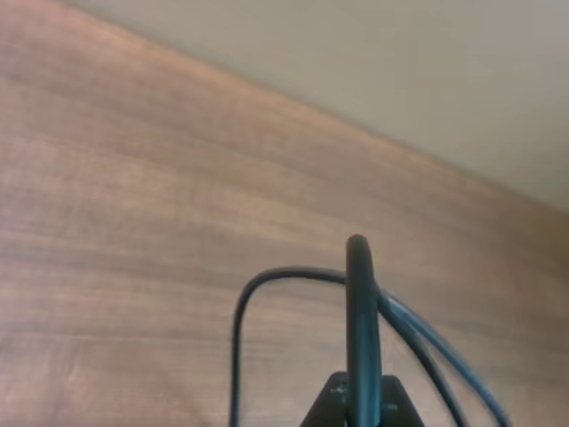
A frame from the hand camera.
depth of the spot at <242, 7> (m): 0.457
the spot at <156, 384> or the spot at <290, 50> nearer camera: spot at <156, 384>
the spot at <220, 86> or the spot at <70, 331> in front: spot at <70, 331>
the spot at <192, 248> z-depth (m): 0.392
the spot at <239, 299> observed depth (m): 0.389
